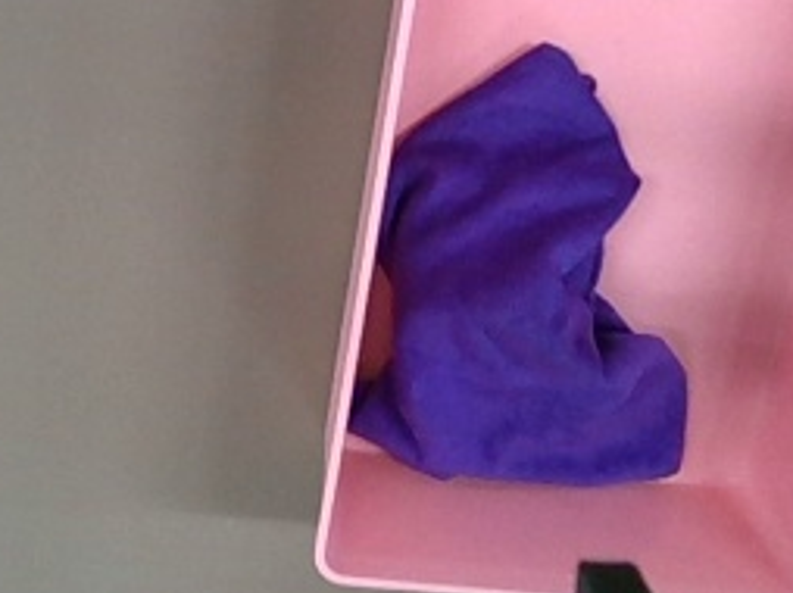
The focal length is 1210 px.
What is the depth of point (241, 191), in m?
0.581
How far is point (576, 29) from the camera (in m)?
0.568
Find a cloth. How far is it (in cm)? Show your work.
Pixel: (526, 285)
Edges: (514, 480), (541, 44)
Size in the image = sqrt((541 - 514)^2 + (480 - 44)^2) = 437 px
Actual size: about 21.2 cm
Distance from the camera = focal length * actual size / size in the image = 1210 * 21.2 / 437 = 58.7 cm
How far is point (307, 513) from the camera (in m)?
0.631
